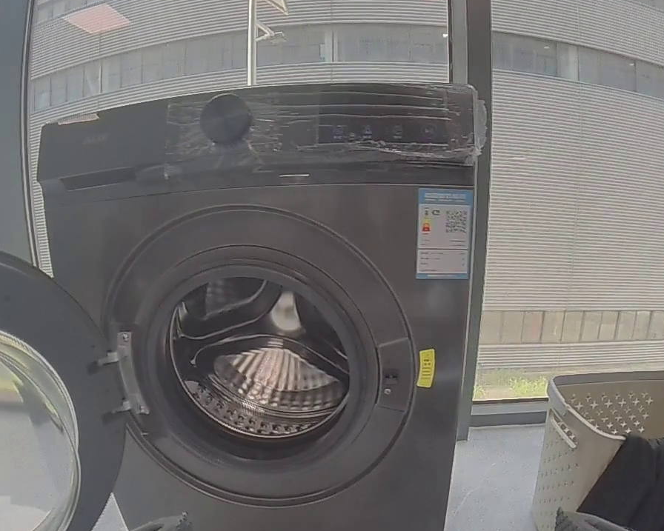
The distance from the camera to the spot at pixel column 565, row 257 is 108.0 centimetres.
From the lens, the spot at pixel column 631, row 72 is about 93.8 centimetres away.
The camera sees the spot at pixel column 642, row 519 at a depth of 43.5 centimetres.
